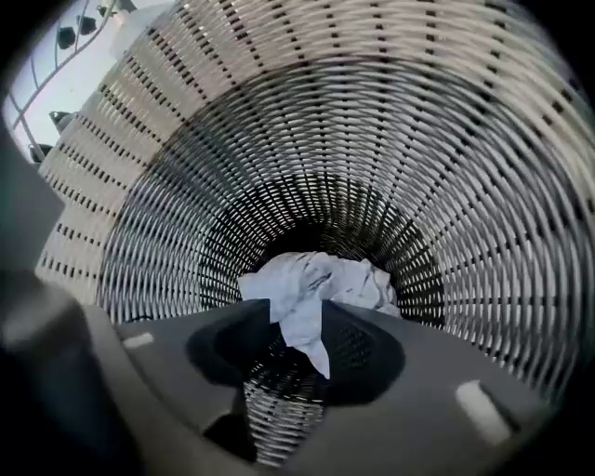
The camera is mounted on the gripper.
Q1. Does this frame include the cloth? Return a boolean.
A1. True

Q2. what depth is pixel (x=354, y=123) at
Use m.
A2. 0.115 m

